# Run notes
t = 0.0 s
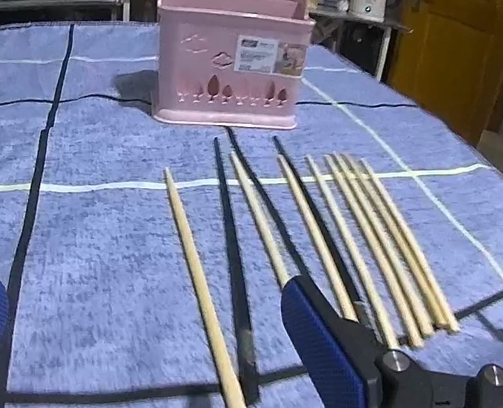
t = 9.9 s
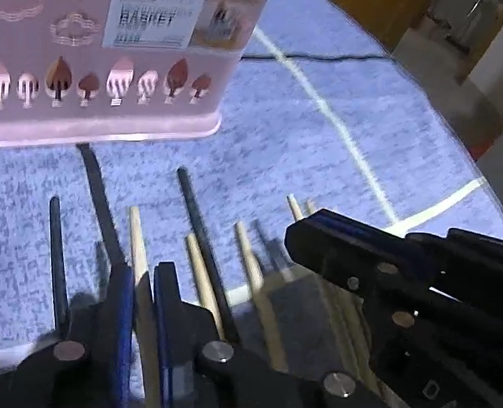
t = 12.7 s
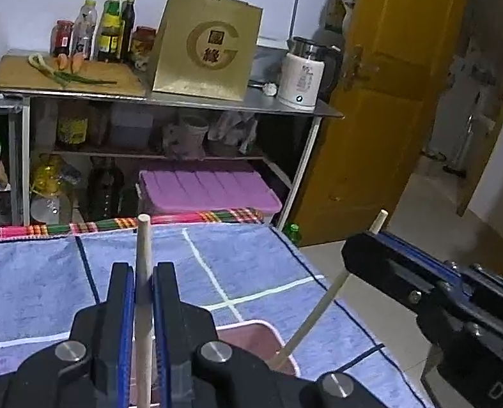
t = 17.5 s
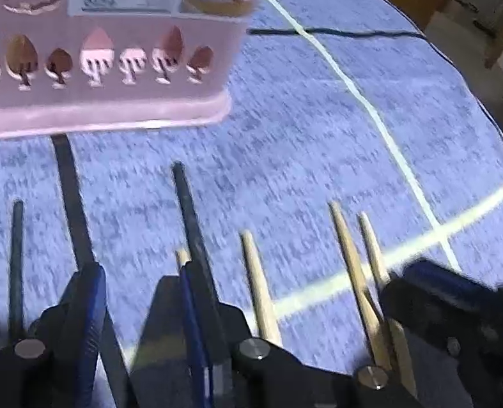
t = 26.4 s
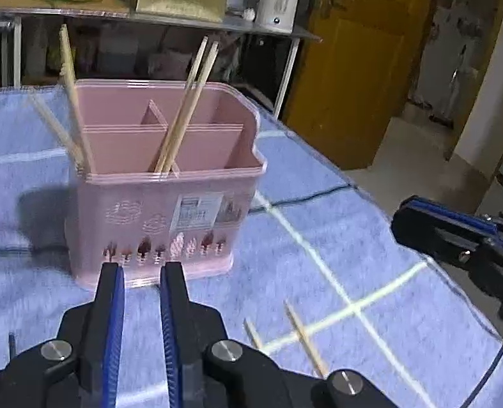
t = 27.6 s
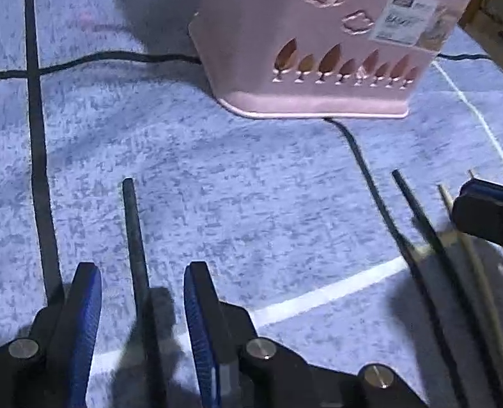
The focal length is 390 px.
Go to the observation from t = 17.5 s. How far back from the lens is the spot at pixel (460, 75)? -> 31cm
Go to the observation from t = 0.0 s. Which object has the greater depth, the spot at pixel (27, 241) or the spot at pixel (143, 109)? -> the spot at pixel (143, 109)
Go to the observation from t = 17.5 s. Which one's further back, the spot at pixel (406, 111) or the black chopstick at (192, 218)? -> the spot at pixel (406, 111)
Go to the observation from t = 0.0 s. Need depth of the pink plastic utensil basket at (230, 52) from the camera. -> 34cm
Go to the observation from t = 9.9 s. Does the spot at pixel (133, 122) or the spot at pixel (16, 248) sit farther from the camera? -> the spot at pixel (133, 122)
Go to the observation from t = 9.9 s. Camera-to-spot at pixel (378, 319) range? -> 11cm
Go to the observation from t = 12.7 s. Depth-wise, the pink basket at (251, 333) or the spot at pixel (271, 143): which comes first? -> the pink basket at (251, 333)
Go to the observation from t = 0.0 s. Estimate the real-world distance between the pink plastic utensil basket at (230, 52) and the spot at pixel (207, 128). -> 7cm
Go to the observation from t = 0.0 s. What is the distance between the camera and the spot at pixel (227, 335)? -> 19cm
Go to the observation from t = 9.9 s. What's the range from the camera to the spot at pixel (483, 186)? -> 32cm
